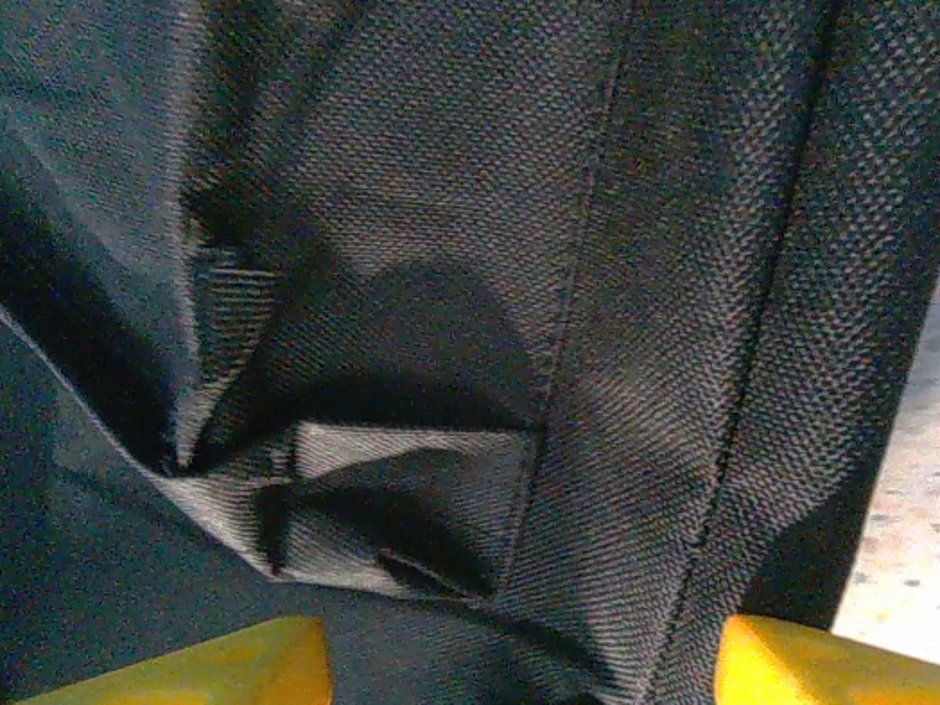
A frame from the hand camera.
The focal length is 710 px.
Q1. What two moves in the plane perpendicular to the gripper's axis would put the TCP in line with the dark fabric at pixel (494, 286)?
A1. Go 0.5 cm left and 3.7 cm up.

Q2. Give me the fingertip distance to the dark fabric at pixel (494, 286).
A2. That's about 5.6 cm.

